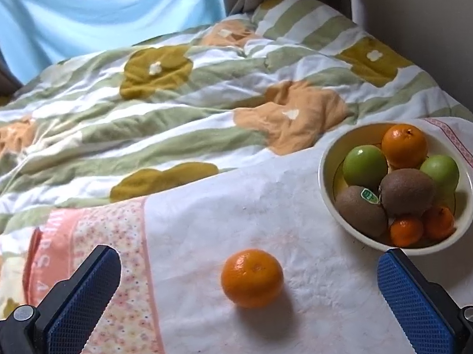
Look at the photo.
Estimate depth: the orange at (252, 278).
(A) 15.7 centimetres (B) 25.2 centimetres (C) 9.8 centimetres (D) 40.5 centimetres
(B)
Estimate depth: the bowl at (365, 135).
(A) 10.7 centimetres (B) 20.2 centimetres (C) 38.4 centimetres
(C)
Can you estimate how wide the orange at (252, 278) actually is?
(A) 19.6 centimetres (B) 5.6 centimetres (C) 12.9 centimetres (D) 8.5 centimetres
(B)
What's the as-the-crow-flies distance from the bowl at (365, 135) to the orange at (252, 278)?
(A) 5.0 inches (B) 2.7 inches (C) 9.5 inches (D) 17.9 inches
(C)
